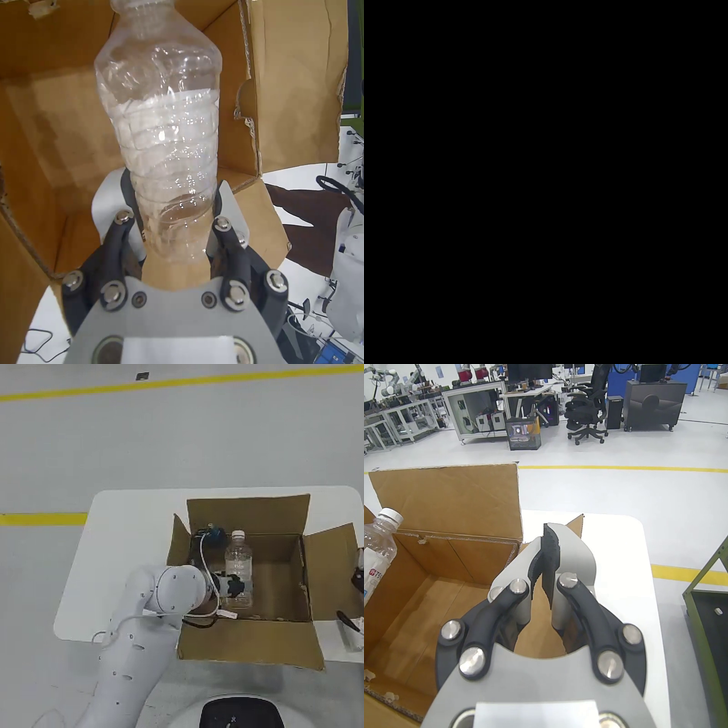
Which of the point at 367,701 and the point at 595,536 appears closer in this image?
the point at 367,701

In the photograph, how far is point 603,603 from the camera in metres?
0.38

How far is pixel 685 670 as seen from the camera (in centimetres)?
74.6

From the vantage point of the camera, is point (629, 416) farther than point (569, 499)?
Yes

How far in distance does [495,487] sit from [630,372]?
12.688 ft

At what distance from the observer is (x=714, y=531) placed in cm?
124.6

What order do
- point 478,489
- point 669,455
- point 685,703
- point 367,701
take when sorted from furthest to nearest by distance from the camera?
point 669,455 > point 685,703 > point 478,489 > point 367,701

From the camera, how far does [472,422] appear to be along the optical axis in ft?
10.05

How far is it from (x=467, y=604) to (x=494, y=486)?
281 millimetres

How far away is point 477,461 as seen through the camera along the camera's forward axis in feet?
8.72

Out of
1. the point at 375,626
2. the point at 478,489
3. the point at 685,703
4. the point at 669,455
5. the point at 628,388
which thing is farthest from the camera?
the point at 628,388

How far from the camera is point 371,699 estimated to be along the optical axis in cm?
16.5

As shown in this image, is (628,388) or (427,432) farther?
(427,432)

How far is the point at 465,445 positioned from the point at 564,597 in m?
3.92

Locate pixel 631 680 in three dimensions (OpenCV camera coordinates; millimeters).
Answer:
(26, 42, 55)

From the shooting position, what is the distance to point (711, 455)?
201.5 cm

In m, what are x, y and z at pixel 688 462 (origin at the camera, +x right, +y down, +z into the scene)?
(1.594, -0.927, 1.934)

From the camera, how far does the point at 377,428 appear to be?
3651 mm

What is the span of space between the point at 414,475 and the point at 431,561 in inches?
7.92

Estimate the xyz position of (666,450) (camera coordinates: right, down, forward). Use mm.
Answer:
(1528, -1209, 2189)

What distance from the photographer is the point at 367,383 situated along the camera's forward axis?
3.57 metres

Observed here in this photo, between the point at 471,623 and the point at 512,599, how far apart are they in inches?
0.74

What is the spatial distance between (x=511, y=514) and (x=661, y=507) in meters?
1.59
